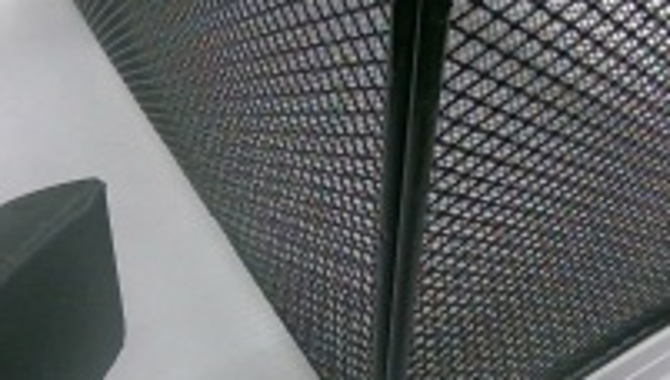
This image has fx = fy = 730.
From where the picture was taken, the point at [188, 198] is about 25 cm away.
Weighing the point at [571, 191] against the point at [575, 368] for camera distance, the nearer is the point at [571, 191].
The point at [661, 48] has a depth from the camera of 11 cm.
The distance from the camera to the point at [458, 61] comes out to 9 cm.
